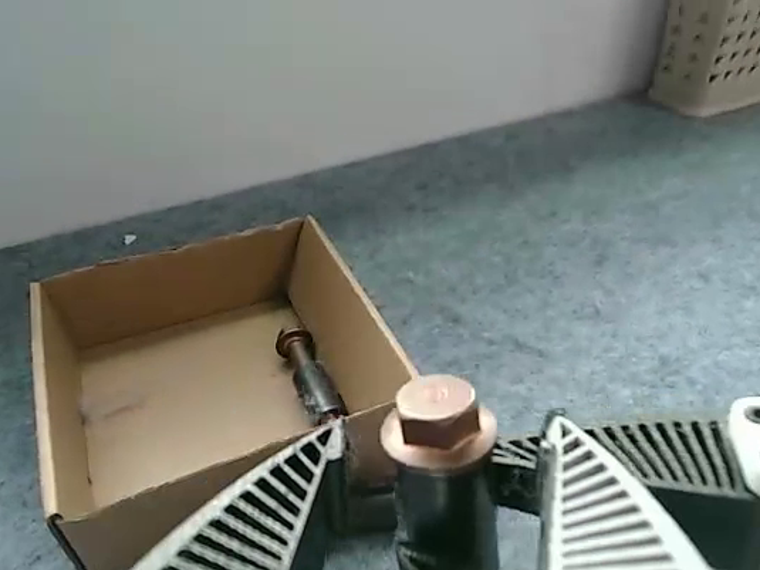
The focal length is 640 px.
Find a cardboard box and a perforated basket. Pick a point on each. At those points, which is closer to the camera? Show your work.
Cardboard box: at (164, 388), depth ≈ 34.0 cm
Perforated basket: at (732, 54), depth ≈ 55.4 cm
Comparison: 34.0 < 55.4
Closer: cardboard box
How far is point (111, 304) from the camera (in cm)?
35.0
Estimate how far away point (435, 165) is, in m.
0.526
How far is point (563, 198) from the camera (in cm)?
48.3
